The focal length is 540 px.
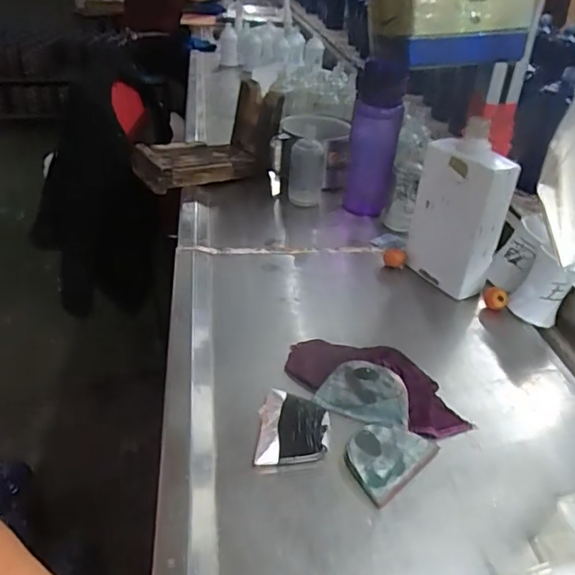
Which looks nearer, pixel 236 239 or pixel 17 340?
pixel 236 239

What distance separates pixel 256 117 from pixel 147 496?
73.4cm

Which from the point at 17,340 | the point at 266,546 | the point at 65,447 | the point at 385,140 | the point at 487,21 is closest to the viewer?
the point at 266,546

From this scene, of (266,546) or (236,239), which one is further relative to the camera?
(236,239)

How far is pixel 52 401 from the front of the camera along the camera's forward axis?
1.269m

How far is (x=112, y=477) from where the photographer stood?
105.8 centimetres

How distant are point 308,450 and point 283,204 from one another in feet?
1.787

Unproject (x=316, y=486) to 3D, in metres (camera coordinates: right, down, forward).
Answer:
(0.023, 0.158, 0.427)

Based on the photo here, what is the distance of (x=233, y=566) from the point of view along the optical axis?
0.375m

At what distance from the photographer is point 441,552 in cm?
39.6

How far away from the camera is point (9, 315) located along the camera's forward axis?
171.9cm

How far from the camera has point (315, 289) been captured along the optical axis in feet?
2.205

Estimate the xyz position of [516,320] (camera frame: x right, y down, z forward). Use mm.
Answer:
(278, 40, 650)

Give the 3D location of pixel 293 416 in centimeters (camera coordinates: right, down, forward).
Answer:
(0.6, 11.6, 48.2)

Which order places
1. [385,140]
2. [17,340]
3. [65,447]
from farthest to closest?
1. [17,340]
2. [65,447]
3. [385,140]

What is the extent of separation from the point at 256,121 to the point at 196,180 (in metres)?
0.176

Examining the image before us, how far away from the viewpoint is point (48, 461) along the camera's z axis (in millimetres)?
1133

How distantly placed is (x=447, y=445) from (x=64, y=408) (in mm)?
1014

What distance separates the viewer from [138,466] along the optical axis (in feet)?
3.459

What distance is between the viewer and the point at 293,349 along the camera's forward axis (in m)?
0.565

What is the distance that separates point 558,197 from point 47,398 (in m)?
1.203

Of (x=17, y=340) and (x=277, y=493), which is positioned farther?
(x=17, y=340)

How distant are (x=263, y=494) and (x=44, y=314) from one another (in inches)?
57.45
